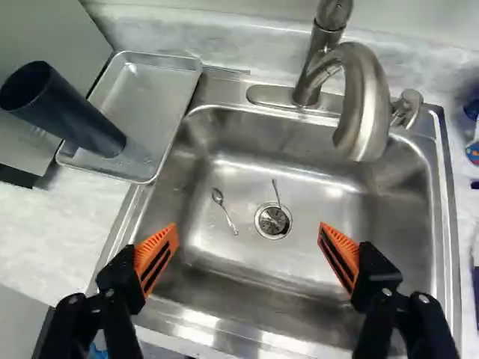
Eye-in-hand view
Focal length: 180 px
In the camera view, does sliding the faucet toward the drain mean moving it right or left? Left.
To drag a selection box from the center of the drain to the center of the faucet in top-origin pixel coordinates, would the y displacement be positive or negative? Negative.
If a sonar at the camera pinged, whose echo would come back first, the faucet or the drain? The faucet.
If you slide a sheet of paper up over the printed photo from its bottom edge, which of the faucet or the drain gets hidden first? The drain.
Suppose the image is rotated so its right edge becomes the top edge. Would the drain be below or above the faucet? Below.
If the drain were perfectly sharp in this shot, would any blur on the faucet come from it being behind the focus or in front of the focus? In front of the focus.
